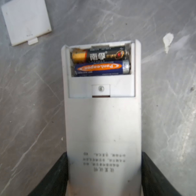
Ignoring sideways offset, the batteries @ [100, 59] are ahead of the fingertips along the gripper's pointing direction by three centimetres.
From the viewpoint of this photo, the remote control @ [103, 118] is eight centimetres away.
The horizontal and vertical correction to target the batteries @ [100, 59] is zero centimetres to the left and seven centimetres up.
